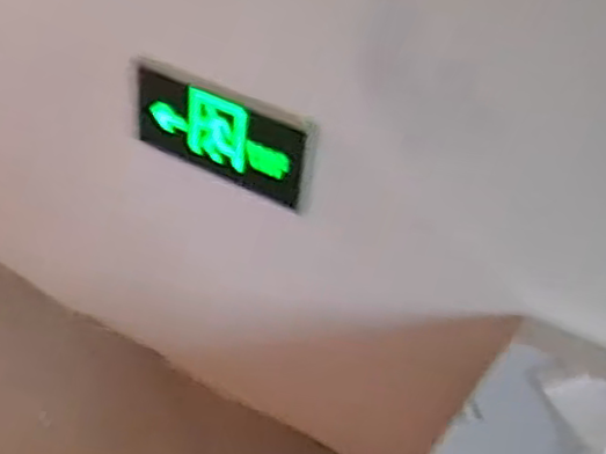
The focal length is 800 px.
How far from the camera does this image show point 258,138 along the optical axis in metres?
1.222

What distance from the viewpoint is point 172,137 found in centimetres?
133.0

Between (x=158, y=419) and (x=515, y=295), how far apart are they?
707 mm

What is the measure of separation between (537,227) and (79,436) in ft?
3.065

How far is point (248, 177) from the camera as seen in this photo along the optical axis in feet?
4.170

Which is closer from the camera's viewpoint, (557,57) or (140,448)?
(557,57)

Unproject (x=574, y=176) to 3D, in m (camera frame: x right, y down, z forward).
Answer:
(0.358, -0.067, 1.046)

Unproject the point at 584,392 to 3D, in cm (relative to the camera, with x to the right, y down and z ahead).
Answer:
(35.3, 20.7, 99.4)

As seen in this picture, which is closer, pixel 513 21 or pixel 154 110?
pixel 513 21

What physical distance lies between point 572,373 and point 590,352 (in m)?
0.036

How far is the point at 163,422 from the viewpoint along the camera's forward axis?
1428mm

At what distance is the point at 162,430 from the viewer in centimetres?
141.8

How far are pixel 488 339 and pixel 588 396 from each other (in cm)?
14.9

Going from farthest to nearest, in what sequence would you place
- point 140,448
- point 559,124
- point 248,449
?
point 140,448
point 248,449
point 559,124

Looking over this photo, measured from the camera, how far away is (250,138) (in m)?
1.222

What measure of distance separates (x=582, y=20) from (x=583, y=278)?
0.335 meters

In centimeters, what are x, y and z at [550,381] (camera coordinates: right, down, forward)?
(31.4, 19.6, 100.3)

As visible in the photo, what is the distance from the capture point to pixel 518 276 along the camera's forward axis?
1.063 meters

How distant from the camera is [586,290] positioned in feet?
3.311

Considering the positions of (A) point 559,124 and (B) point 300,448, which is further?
(B) point 300,448

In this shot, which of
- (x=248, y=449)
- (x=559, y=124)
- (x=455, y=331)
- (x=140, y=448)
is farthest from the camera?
(x=140, y=448)

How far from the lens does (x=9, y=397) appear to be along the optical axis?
159.0 centimetres

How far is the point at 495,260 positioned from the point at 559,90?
0.245 metres
